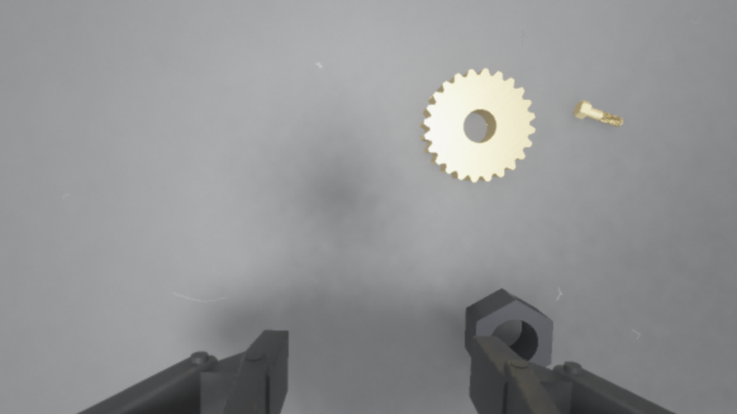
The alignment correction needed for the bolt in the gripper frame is 0.113 metres to the right and 0.095 metres up.
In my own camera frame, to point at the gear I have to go up.
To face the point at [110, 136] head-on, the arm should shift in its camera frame up.
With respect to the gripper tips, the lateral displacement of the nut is 0.068 metres to the right.
